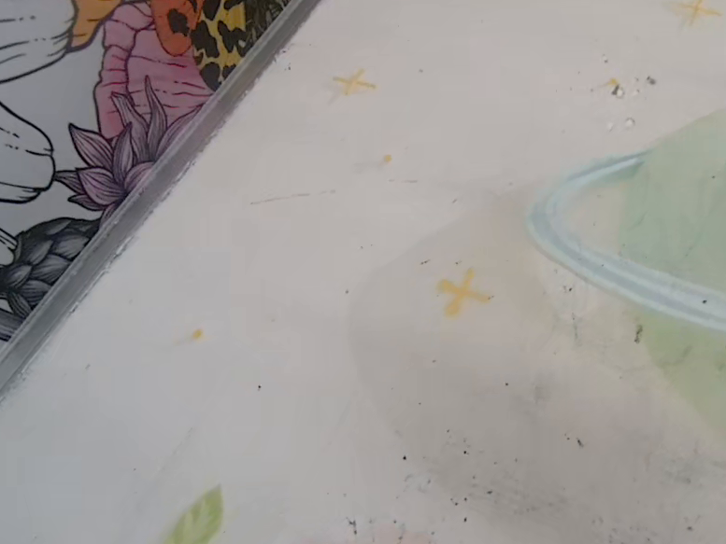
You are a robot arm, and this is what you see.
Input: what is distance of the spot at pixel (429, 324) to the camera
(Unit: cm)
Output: about 27.1 centimeters
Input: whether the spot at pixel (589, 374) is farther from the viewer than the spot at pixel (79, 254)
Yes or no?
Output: no
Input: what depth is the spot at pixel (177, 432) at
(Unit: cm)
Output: about 27.3 centimeters
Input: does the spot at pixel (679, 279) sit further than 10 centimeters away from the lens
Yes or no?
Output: yes
